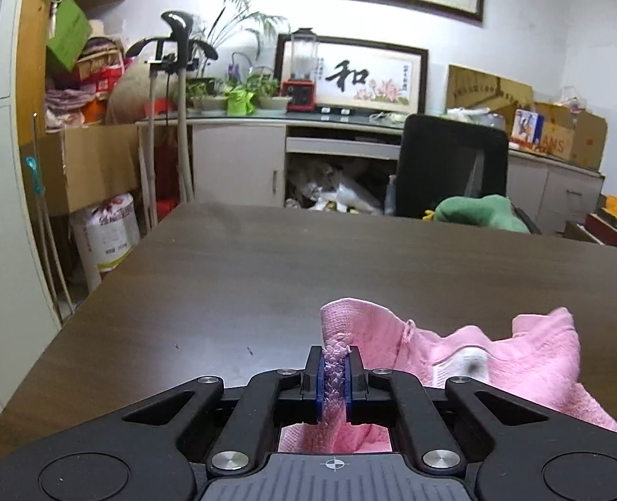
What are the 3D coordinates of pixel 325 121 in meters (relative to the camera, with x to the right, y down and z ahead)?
(0.066, -0.549, 1.447)

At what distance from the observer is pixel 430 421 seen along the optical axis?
0.227 feet

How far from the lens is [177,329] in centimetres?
29.7

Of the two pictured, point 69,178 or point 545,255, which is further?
point 69,178

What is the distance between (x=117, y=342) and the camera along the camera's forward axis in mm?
274

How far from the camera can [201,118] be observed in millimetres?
1424

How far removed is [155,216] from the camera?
1.527 meters

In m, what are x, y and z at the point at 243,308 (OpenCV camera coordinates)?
(-0.062, 0.055, 0.334)

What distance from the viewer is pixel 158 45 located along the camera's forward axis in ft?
3.597

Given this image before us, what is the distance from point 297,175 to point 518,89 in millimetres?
1486

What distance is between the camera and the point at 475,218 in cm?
117.7

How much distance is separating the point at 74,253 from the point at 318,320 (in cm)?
163.4

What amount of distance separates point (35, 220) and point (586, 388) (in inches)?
56.27

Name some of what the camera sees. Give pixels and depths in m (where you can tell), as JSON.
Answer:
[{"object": "black office chair", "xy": [453, 166], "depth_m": 1.286}, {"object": "dark wooden table", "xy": [257, 281], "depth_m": 0.379}, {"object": "crumpled pink towel", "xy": [492, 357]}]

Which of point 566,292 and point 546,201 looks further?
point 546,201

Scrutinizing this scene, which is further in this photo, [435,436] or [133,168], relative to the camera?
[133,168]

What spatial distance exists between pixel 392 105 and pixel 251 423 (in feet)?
6.714

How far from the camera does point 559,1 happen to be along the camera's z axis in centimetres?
146.9
